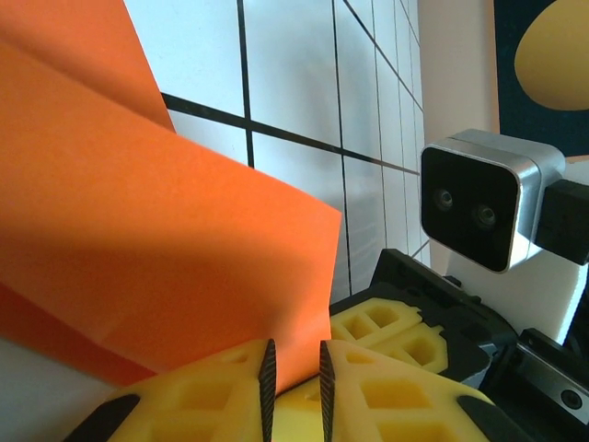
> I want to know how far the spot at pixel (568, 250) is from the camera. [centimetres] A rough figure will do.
11 cm.
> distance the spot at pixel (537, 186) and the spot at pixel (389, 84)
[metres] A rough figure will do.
0.27 m.
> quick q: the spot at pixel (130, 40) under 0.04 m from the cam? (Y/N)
N.
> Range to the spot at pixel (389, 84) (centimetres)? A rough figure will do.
35 cm.
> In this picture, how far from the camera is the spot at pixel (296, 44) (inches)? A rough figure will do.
7 in.
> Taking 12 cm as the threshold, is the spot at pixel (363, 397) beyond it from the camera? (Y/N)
N.
